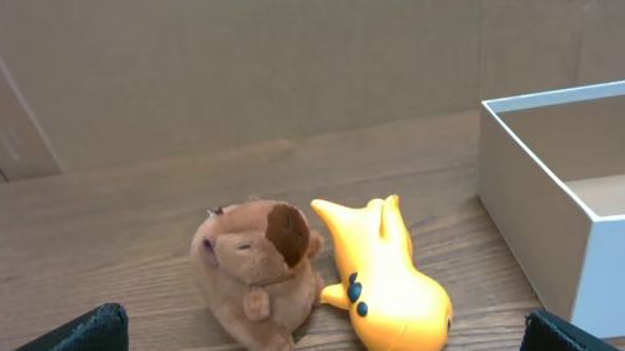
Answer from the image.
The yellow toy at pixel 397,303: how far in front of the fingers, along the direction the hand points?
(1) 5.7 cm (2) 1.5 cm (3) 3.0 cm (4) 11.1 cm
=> 4
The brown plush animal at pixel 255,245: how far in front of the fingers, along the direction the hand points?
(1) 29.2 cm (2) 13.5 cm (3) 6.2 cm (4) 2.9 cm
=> 2
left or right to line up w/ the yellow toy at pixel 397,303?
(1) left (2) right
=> 2
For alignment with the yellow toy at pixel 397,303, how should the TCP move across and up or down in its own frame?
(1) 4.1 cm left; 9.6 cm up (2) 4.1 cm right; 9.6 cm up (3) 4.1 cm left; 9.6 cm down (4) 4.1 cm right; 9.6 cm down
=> 4
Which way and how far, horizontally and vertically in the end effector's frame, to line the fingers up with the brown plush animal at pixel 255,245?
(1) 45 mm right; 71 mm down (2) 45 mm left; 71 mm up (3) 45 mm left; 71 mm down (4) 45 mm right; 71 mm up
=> 3
